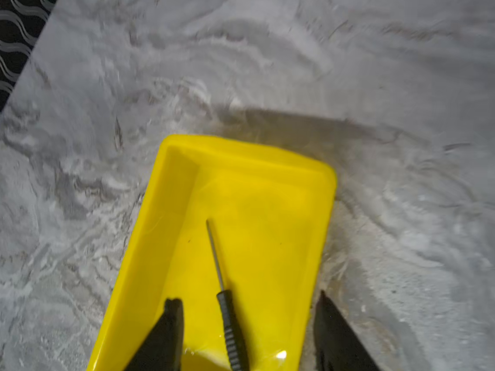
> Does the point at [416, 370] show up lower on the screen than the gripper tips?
yes
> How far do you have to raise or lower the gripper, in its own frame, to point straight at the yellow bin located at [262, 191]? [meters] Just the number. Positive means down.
0.097
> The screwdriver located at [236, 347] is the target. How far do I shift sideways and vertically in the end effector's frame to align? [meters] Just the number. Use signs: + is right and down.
-0.020, 0.192
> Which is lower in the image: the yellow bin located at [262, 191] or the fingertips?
the fingertips
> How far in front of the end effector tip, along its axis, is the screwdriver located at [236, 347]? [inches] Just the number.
4.4
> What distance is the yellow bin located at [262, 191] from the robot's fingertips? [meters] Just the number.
0.238
